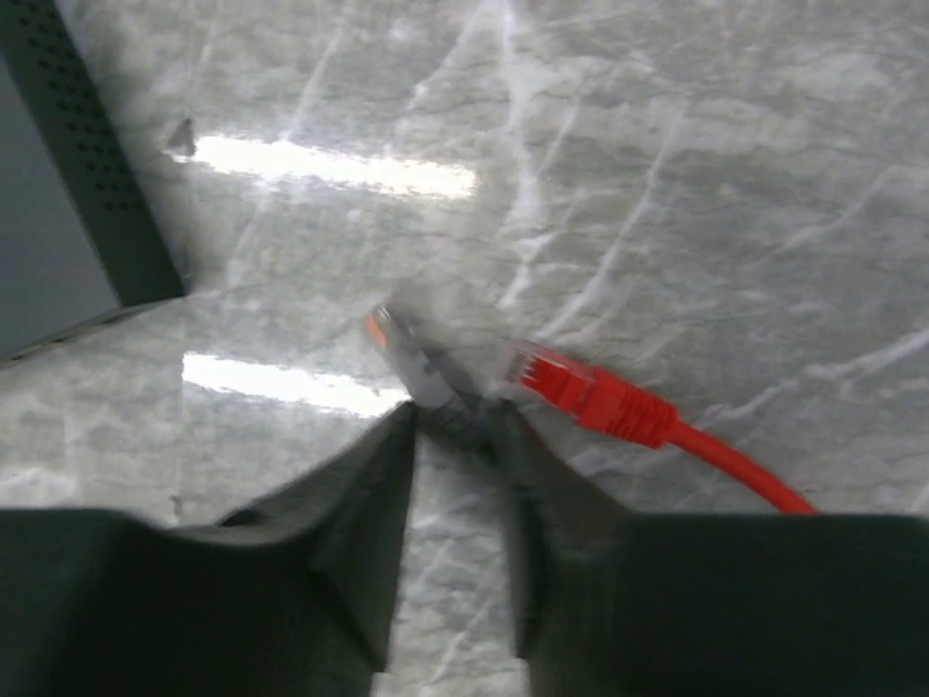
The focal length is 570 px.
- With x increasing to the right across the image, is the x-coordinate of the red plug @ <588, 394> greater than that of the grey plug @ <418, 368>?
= yes
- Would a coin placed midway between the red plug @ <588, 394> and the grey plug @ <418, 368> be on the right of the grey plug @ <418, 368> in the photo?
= yes
